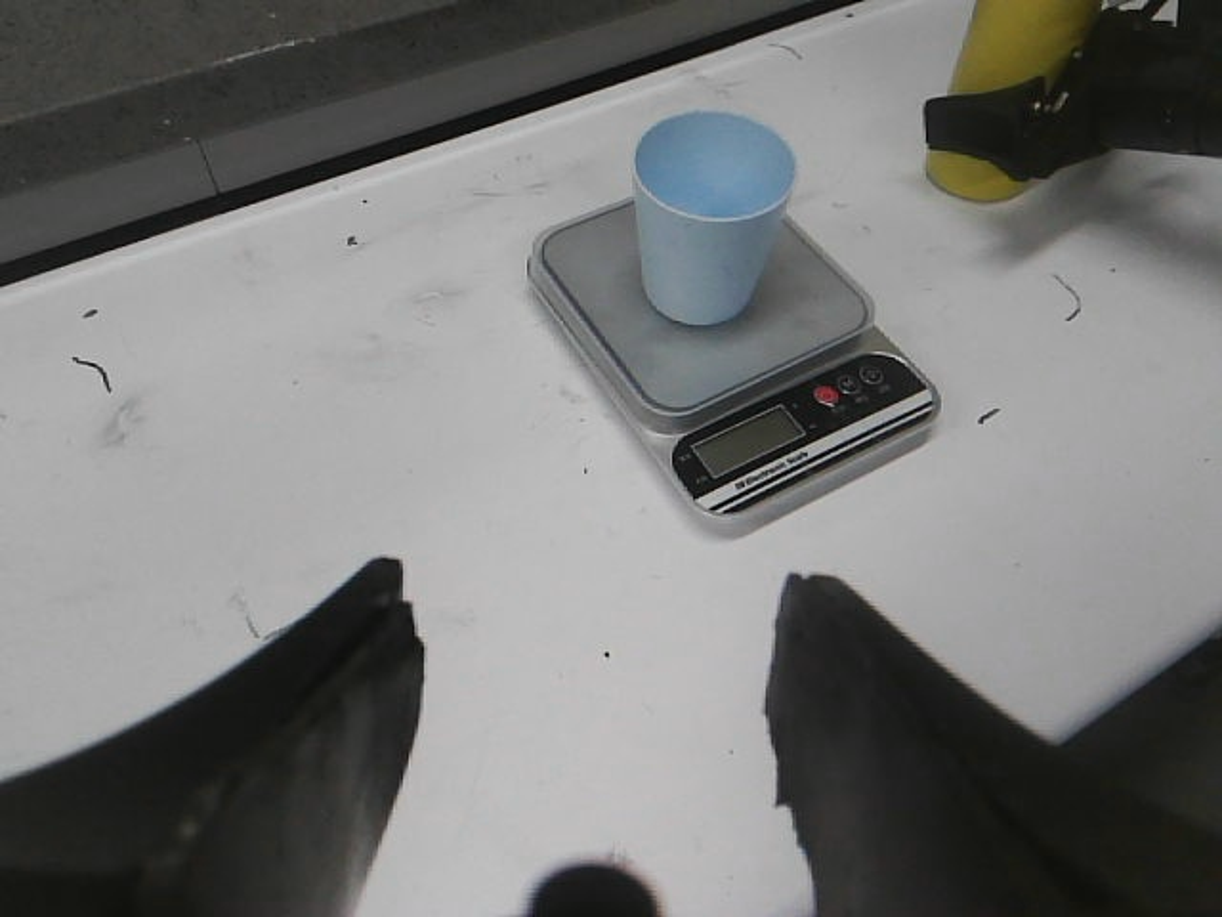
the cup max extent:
0.101 m
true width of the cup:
0.066 m
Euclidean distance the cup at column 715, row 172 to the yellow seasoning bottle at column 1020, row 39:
0.191 m
